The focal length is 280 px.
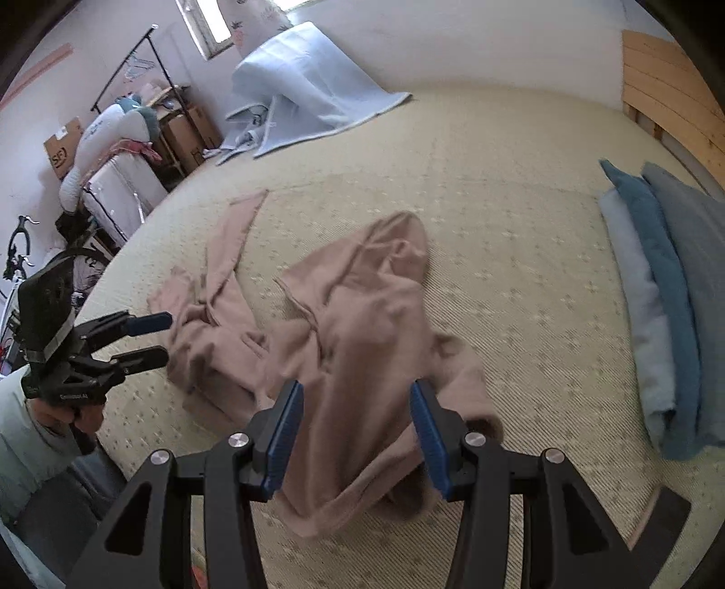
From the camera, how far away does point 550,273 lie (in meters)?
0.240

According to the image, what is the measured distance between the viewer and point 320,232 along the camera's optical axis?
38.0 cm

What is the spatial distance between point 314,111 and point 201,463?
3.085 feet

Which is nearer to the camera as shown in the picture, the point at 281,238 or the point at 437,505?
the point at 437,505

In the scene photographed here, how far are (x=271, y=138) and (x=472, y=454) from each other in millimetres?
1026

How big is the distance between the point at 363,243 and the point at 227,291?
0.188m

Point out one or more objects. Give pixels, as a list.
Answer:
- crumpled pink garment [362,326]

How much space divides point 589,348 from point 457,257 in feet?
0.559

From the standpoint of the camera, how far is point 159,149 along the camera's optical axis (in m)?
1.068

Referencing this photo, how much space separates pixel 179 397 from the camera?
279 millimetres

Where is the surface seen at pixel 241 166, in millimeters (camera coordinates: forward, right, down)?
(751, -369, -467)

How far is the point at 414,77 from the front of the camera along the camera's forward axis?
825 millimetres

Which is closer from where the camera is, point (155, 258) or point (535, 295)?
point (535, 295)

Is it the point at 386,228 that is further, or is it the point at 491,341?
the point at 386,228

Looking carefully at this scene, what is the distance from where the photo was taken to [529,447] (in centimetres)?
16.2

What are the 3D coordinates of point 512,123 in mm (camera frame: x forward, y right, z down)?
(482, 378, -458)

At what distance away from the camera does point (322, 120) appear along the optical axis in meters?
0.701

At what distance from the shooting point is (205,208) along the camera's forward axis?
2.061 ft
